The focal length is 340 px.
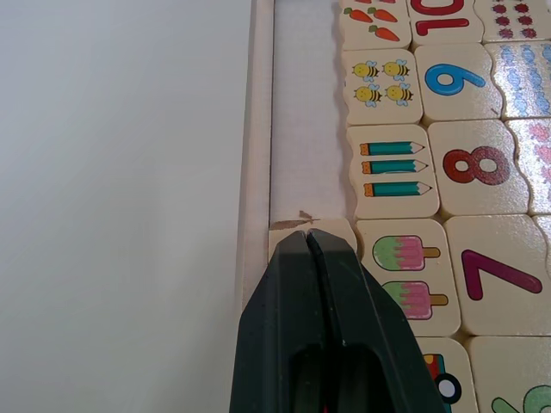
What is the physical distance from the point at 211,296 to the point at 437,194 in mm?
79

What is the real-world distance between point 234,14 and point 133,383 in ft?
0.499

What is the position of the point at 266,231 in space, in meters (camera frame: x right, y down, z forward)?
(-0.003, 0.009, 0.112)

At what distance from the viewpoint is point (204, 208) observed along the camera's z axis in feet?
0.390

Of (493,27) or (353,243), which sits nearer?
(353,243)

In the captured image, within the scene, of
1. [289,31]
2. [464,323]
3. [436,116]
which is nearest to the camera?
[464,323]

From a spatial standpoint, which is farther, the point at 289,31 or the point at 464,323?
the point at 289,31

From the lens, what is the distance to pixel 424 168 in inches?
4.39

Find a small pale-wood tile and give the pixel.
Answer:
[337,230]

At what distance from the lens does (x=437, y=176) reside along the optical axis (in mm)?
110

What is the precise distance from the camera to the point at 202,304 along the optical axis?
0.106m

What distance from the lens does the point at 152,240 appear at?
0.116m

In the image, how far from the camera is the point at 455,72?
125 millimetres

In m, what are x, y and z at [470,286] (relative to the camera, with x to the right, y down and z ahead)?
(0.056, 0.023, 0.096)

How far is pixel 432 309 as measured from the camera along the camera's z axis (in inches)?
3.74

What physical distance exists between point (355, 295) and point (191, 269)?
61 millimetres

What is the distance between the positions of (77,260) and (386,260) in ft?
0.336

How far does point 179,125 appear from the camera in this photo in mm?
134
